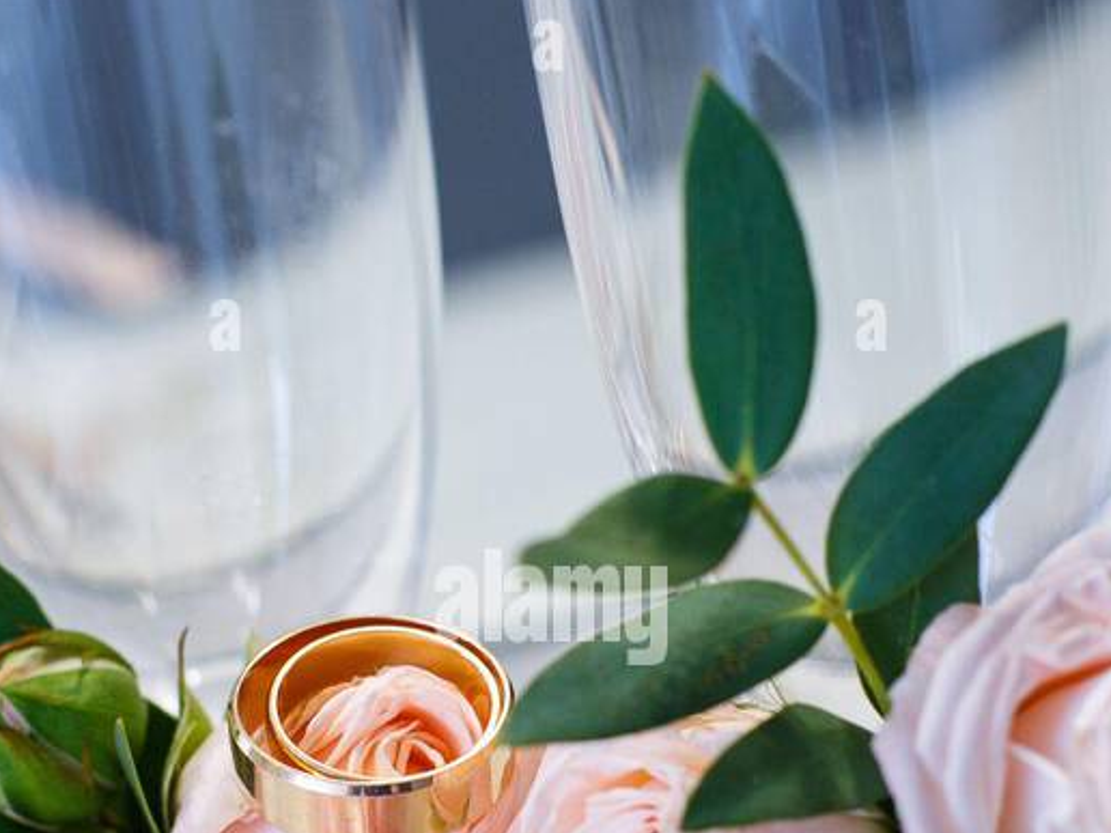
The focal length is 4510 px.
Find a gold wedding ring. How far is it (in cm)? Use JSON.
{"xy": [358, 795], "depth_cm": 34.4}
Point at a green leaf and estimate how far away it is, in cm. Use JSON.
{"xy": [746, 287], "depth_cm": 31.8}
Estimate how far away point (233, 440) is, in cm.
37.3
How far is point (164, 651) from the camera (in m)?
0.386
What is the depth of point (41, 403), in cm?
37.3
